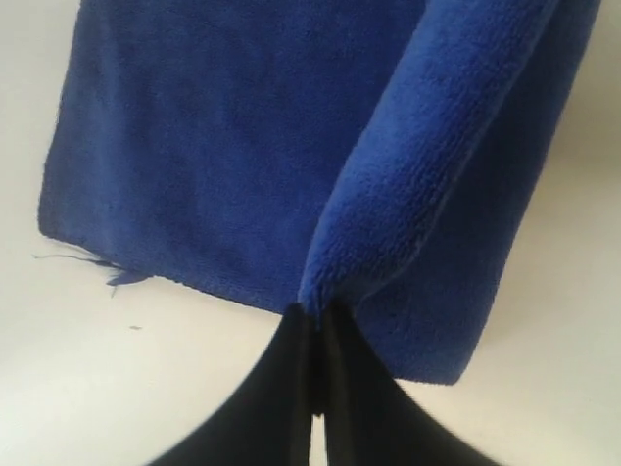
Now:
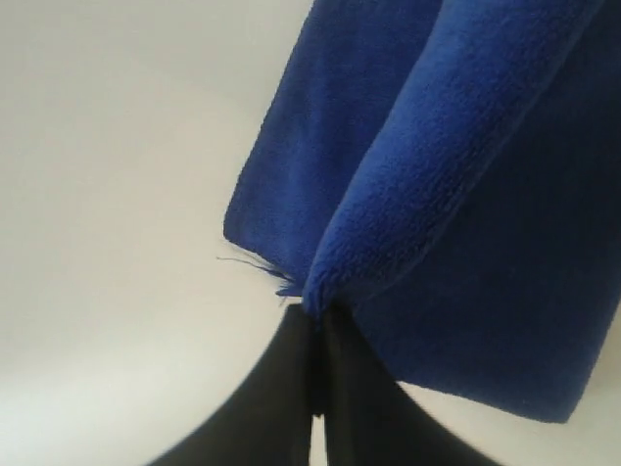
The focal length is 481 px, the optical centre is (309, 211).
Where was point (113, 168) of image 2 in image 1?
out of view
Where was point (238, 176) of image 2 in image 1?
[44, 165]
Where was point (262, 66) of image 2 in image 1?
[45, 38]
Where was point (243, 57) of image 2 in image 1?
[23, 30]
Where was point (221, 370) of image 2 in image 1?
[65, 373]
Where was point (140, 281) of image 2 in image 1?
out of view
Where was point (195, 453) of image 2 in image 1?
on the gripper
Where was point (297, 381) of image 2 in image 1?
on the gripper
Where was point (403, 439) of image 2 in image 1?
on the gripper
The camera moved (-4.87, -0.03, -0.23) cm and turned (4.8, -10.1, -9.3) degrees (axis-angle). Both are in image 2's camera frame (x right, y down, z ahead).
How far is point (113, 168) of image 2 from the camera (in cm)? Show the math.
In image 1: out of view, so can't triangulate
Depth by eye ≈ 32.9 cm
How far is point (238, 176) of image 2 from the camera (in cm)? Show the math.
In image 1: (44, 165)
Lens distortion: small
Without the rotation = (44, 165) rotated by (-4.8, 10.1, 9.3) degrees = (154, 175)
Shift in x = 154 - 238 = -84 px
Pixels from centre = 154 - 309 = -155 px
Depth = (focal length * move right - pixels from centre * move ahead) / shift = (481 * (-4.87) - (-155) * (-0.23)) / (-84) = (-2342.47 - 35.65) / (-84) = -2378.12 / (-84) = 28.3 cm
